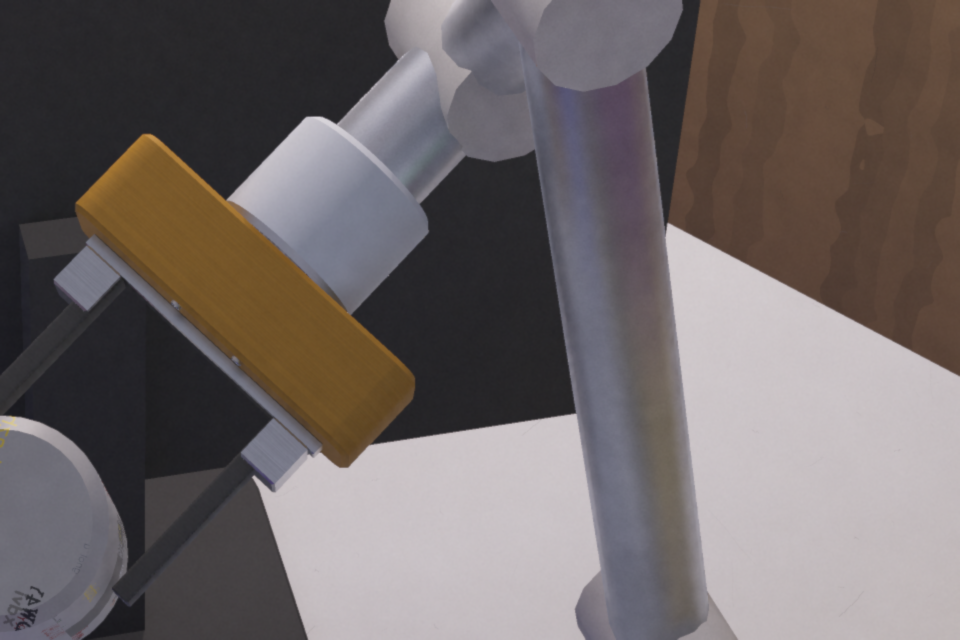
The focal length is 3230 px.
Depth reading at the spot at pixel <329, 72>?
Answer: Depth: 1.50 meters.
Measure how far the spot at pixel <137, 625> and the spot at pixel <368, 316> are from each other.
Answer: 0.21 meters or so.
How far is the spot at pixel <329, 72> located from the spot at pixel <8, 223>?
Answer: Somewhere around 0.17 meters.
Depth reading at the spot at pixel <368, 316>?
Answer: About 1.62 meters from the camera.
Quick one: depth of the spot at pixel <137, 625>?
Answer: 1.69 meters or so.
Which is further off, the spot at pixel <229, 546> or the spot at pixel <714, 230>?
Answer: I'd go with the spot at pixel <714, 230>.
